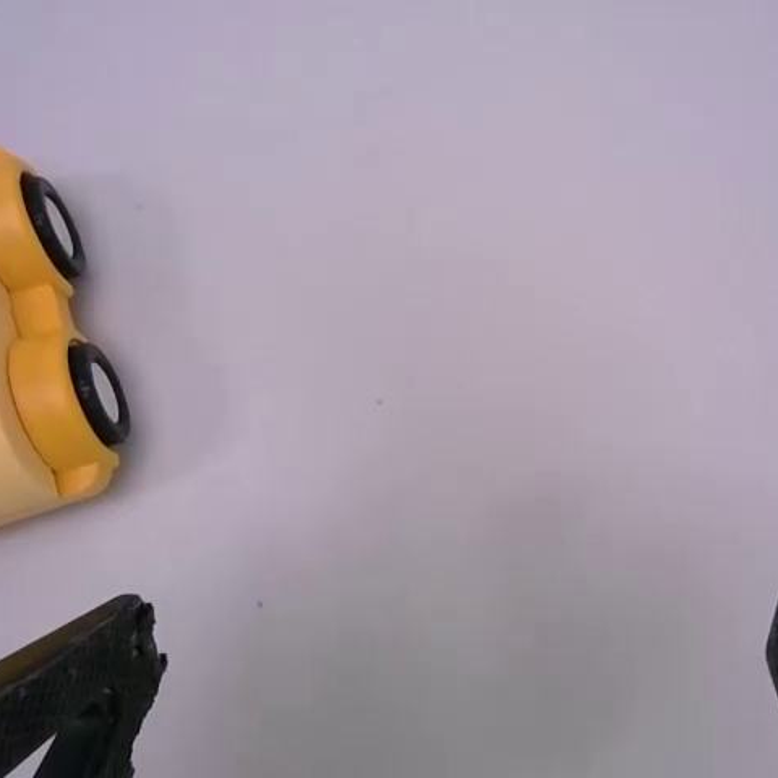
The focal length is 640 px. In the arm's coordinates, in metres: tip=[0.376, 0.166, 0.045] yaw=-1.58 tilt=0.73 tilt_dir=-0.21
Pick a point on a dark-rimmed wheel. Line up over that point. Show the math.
Dark-rimmed wheel: at (94, 380)
Where the gripper would land: (412, 601)
Offset right in the image ≈ -0.076 m
Offset up in the image ≈ 0.051 m
Image right, in the arm's axes = (cos(yaw), sin(yaw)) = (cos(-1.58), sin(-1.58)) = (-0.009, -1.000)
Image up, in the arm's axes = (-sin(yaw), cos(yaw)) = (1.000, -0.009)
Move = offset right × image right + offset up × image up = -0.076 × (-0.009, -1.000) + 0.051 × (1.000, -0.009) = (0.052, 0.076) m
New position = tip + move = (0.376, 0.166) + (0.052, 0.076) = (0.428, 0.242) m
Distance to move = √(0.052² + 0.076²) = 0.092 m
Lined up already (within 0.02 m)? 0.092 ≥ 0.02, so no
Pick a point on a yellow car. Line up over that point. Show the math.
Yellow car: at (33, 412)
Where the gripper would land: (412, 601)
Offset right in the image ≈ -0.085 m
Offset up in the image ≈ 0.042 m
Image right, in the arm's axes = (cos(yaw), sin(yaw)) = (cos(-1.58), sin(-1.58)) = (-0.009, -1.000)
Image up, in the arm's axes = (-sin(yaw), cos(yaw)) = (1.000, -0.009)
Move = offset right × image right + offset up × image up = -0.085 × (-0.009, -1.000) + 0.042 × (1.000, -0.009) = (0.043, 0.085) m
New position = tip + move = (0.376, 0.166) + (0.043, 0.085) = (0.419, 0.251) m
Distance to move = √(0.043² + 0.085²) = 0.095 m
Lined up already (within 0.02 m)? 0.095 ≥ 0.02, so no
